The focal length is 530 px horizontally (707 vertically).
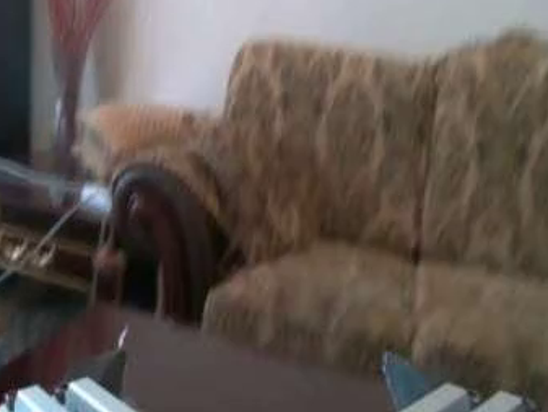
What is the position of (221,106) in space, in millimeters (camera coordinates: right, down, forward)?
(-239, -335, 2347)

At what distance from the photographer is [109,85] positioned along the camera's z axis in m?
2.494

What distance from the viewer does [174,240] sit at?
1485 mm

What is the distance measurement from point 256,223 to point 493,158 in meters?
0.841

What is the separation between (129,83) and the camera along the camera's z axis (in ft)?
8.102

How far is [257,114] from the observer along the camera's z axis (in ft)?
6.584

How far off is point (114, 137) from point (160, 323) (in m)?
1.019

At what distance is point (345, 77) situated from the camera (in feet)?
6.413

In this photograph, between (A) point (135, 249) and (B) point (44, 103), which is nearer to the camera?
(A) point (135, 249)

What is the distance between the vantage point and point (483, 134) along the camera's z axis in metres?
1.856

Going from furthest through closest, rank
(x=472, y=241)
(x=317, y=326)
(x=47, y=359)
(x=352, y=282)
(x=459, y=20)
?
1. (x=459, y=20)
2. (x=472, y=241)
3. (x=352, y=282)
4. (x=317, y=326)
5. (x=47, y=359)

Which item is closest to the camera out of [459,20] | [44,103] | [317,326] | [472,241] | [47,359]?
[47,359]

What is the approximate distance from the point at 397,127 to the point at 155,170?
2.925 feet

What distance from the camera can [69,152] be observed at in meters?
2.326

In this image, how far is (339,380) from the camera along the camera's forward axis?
35.67 inches

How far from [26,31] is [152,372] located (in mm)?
2170

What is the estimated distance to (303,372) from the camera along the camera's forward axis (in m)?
0.924

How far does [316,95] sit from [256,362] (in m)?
1.168

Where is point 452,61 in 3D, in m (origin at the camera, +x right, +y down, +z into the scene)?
(0.628, -0.388, 1.936)

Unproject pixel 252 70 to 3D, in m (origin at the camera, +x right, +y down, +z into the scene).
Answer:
(-0.087, -0.390, 2.022)

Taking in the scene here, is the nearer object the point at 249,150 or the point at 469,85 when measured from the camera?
the point at 249,150

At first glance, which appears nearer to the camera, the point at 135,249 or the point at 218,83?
the point at 135,249

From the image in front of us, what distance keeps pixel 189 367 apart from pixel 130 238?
0.710 m
